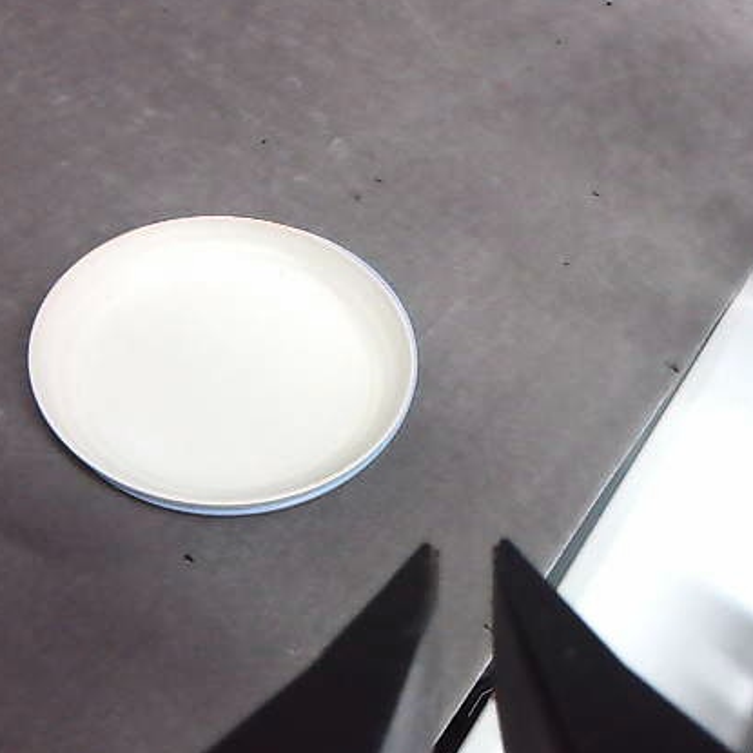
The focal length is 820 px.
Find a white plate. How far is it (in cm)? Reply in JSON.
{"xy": [225, 360], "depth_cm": 48.8}
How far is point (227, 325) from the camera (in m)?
0.499
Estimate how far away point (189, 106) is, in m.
0.605
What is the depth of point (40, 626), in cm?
38.8
